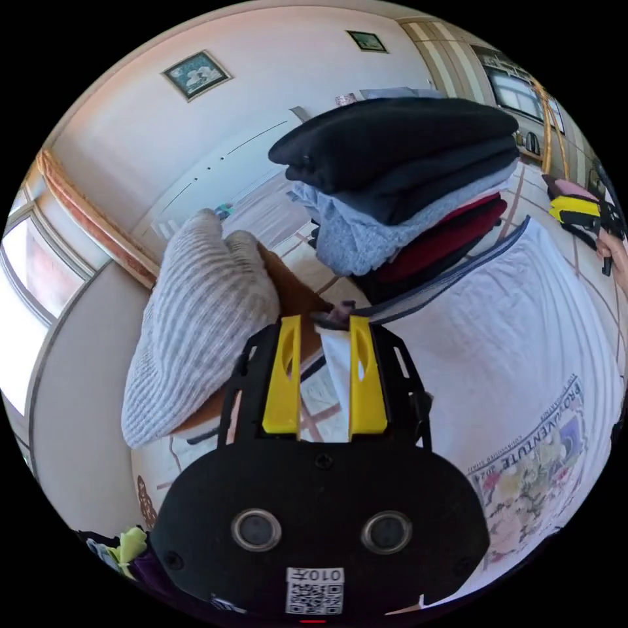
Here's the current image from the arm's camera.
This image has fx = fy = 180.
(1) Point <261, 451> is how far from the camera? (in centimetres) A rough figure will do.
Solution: 5 cm
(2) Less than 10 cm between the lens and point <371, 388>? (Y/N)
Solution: Y
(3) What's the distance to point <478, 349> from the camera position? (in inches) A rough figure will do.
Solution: 6 in
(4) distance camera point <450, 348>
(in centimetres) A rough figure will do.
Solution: 18 cm
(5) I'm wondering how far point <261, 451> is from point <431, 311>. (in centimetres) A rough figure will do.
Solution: 24 cm
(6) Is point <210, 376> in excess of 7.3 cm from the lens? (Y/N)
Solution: Y
